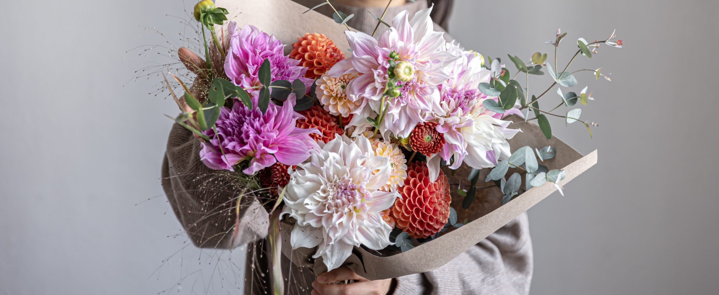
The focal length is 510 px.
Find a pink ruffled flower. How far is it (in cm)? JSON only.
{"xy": [376, 77], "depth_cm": 68.1}
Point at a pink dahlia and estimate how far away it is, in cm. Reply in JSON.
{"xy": [469, 118], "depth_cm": 73.2}
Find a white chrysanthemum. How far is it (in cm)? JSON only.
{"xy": [339, 200], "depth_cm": 68.4}
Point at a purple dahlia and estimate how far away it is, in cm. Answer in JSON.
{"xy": [257, 138], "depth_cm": 67.0}
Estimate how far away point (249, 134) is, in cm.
66.5
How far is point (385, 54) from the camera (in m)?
0.687
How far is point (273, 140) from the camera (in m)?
0.676
